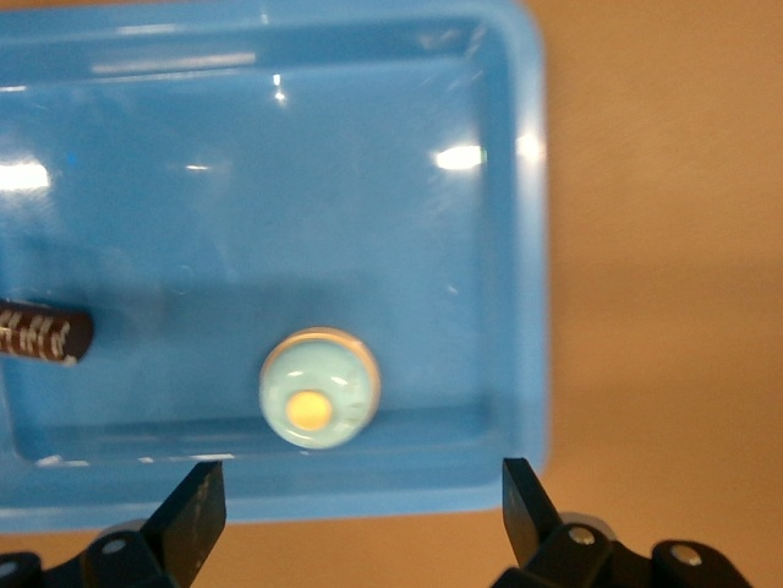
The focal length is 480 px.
In the image, which direction should the capacitor be nudged to increase its distance from the bell, right or left?
Answer:
left
If a robot used the capacitor's position as its estimate of where the bell is, which way would that estimate be off in the image, right or left?
Answer:
left
Rotate the picture 90 degrees clockwise: which edge, bottom or top, is the tray near (514,221) now closer to?
Answer:
bottom
